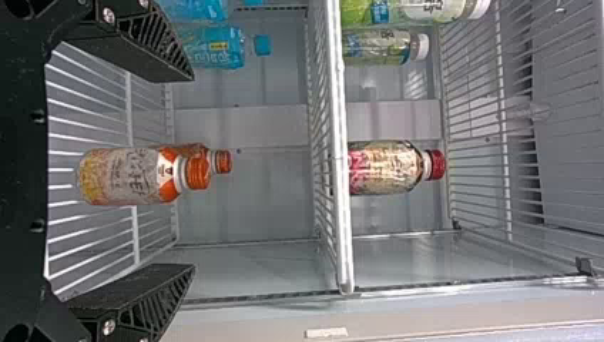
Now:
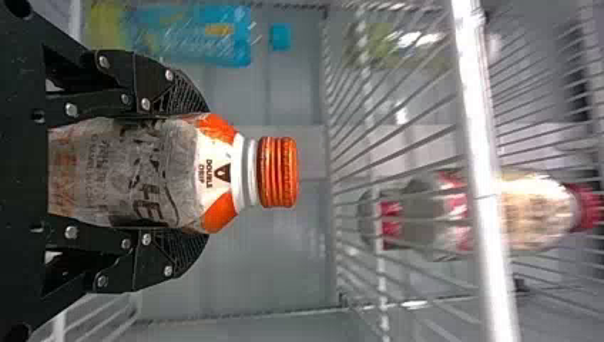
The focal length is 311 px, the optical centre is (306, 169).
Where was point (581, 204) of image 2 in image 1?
[435, 162]
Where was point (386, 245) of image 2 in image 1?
[331, 191]
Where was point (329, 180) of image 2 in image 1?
[311, 146]
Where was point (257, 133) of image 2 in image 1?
[251, 112]
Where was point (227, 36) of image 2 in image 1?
[224, 50]
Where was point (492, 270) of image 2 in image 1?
[340, 193]
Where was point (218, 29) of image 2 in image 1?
[218, 45]
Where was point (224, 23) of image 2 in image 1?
[221, 42]
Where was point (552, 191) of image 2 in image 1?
[408, 155]
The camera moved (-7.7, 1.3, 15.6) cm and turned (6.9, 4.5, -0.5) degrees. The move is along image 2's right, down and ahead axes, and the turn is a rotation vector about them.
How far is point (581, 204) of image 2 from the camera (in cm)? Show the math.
In image 1: (435, 162)
Lens distortion: small
Corrected for the turn = (435, 162) rotated by (-6.9, -4.5, 0.5) degrees = (408, 200)
Disparity in x = 408 − 581 = -173 px
Pixels from centre = 408 − 306 = 102 px
Depth = (focal length × move right − pixels from centre × move ahead) ÷ disparity = (311 × (-7.7) − 102 × 15.6) ÷ (-173) = (-2394.7 − 1591.2) ÷ (-173) = -3985.9 ÷ (-173) = 23.0 cm
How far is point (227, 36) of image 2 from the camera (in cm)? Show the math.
In image 1: (224, 50)
Lens distortion: small
Corrected for the turn = (224, 50) rotated by (-6.9, -4.5, 0.5) degrees = (202, 88)
Disparity in y = 88 − 36 = 52 px
Pixels from centre = 88 − 169 = -81 px
Depth = (focal length × move down − pixels from centre × move ahead) ÷ disparity = (311 × 1.3 − (-81) × 15.6) ÷ 52 = (404.3 − (-1263.6)) ÷ 52 = 1667.9 ÷ 52 = 32.1 cm
